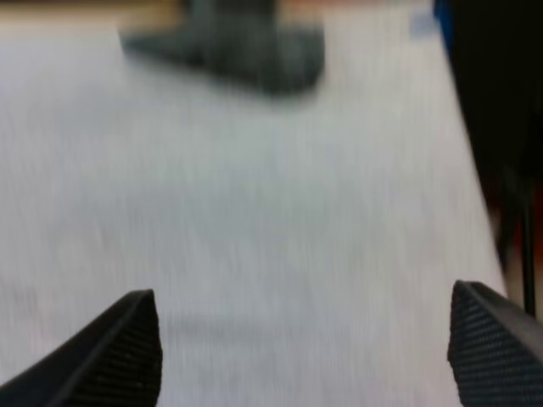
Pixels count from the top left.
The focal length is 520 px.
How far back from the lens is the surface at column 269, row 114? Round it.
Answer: Estimated at 59cm.
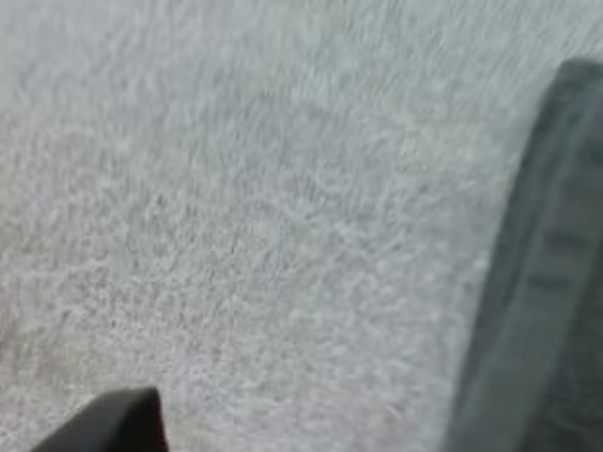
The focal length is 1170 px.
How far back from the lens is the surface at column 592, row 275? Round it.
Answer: Estimated at 31cm.
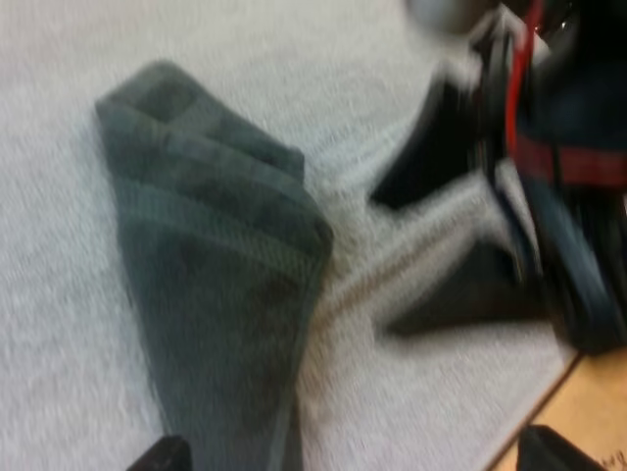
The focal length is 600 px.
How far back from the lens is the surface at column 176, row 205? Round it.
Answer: Estimated at 35cm.
